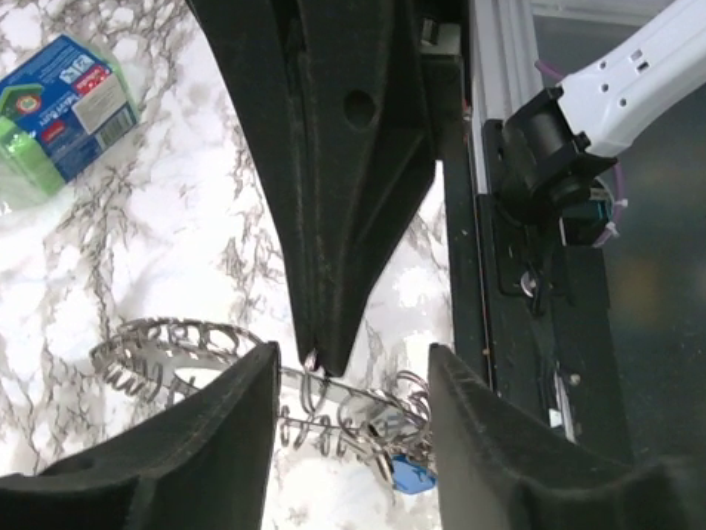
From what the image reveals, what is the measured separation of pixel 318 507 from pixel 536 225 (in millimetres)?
336

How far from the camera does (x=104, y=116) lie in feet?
1.755

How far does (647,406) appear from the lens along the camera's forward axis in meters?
0.531

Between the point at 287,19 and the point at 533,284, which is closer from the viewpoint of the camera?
the point at 287,19

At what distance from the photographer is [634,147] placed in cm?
64.3

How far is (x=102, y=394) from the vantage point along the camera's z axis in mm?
484

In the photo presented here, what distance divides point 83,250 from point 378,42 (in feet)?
1.545

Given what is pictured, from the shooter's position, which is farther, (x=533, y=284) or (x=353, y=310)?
(x=533, y=284)

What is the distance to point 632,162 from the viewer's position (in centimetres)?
63.5

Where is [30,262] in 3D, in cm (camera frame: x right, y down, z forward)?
(-28.4, -0.2, 51.8)

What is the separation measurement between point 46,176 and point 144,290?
5.16 inches

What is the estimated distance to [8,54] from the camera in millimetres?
595

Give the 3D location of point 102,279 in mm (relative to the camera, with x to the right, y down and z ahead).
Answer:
(-221, 13, 520)

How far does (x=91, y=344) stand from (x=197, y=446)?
0.462 meters

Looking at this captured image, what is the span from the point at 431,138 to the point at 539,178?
32.1 centimetres

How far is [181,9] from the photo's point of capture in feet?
2.109

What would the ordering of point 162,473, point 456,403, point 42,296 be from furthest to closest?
point 42,296
point 456,403
point 162,473

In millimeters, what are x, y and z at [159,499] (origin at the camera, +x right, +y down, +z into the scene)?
(-23, 28, 69)

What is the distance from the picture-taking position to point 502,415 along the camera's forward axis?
0.094 metres

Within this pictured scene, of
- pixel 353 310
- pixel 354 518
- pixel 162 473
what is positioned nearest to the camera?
pixel 162 473

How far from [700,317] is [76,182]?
0.628 m

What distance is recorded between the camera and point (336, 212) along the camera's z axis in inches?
6.08
